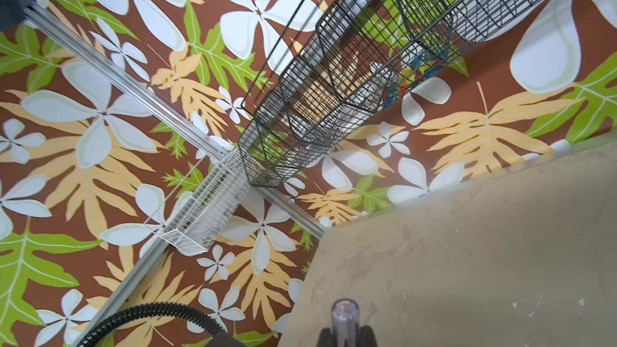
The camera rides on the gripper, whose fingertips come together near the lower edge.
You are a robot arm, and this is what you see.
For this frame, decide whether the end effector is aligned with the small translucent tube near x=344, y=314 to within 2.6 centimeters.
yes
